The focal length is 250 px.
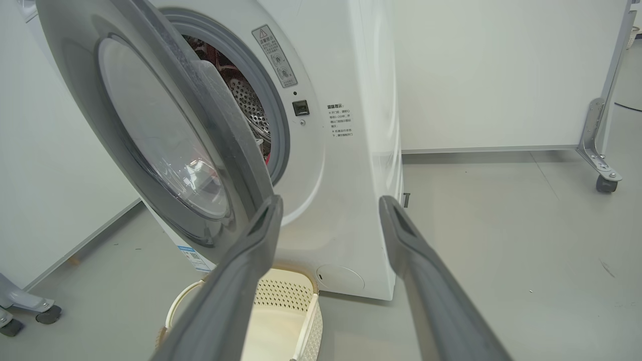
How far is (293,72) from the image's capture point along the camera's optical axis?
325 millimetres

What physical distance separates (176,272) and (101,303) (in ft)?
0.805

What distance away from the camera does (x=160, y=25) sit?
17.2 centimetres

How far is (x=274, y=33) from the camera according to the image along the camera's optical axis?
0.305m

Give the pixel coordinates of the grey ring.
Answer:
[271,101]

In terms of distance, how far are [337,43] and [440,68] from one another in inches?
24.01

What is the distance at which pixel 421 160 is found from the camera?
41.47 inches

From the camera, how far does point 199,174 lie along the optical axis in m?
0.501

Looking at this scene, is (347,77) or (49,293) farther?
(49,293)

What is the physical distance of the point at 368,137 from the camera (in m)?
0.334

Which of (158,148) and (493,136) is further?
(493,136)

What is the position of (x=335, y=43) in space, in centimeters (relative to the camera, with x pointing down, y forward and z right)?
(-18.1, 28.6, 1.8)

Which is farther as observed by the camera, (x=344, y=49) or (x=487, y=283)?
(x=487, y=283)

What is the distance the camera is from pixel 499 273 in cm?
54.0

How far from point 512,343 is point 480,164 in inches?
26.77

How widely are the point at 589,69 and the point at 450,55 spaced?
0.362 meters

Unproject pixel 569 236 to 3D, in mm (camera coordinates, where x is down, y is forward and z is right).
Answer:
(92, 568, 600)

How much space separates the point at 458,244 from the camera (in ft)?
2.087
